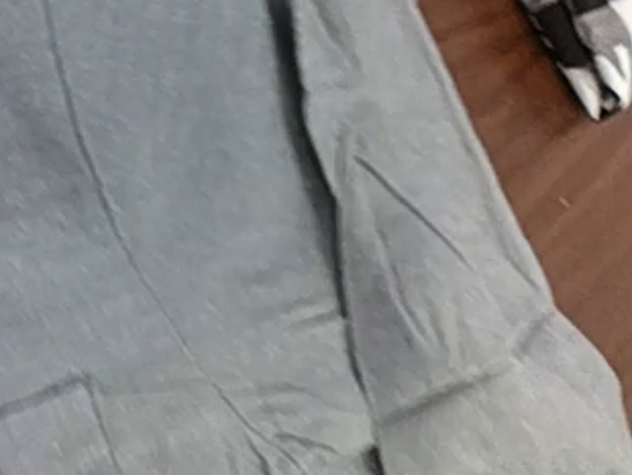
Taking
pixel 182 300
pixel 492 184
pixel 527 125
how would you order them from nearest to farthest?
1. pixel 182 300
2. pixel 492 184
3. pixel 527 125

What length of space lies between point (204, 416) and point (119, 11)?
125mm

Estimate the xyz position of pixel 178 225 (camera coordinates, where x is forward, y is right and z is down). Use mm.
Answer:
(203, -41, -3)

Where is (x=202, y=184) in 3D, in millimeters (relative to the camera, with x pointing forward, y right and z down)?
(208, -35, -16)

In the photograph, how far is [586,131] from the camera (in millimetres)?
358

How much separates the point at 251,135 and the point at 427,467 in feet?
0.423

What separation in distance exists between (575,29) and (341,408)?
0.231m

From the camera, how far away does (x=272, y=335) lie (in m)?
0.215

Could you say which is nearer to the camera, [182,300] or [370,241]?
[182,300]

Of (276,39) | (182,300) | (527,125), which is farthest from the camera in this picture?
(527,125)

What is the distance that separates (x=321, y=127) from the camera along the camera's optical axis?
22.7cm

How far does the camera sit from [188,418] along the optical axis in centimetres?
19.4

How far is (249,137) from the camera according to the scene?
0.217 m

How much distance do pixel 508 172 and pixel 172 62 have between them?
17.5cm

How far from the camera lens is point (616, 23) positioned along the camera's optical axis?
335mm

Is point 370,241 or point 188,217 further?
point 370,241

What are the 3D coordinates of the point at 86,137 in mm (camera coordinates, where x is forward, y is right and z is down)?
(190, -67, -28)

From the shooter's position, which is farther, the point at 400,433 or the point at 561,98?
the point at 561,98

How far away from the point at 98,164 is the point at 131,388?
2.56 inches

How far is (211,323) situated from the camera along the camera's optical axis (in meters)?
0.204

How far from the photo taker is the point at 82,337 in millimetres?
182

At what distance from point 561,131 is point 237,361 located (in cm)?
22.6

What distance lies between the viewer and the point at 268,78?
0.726 ft
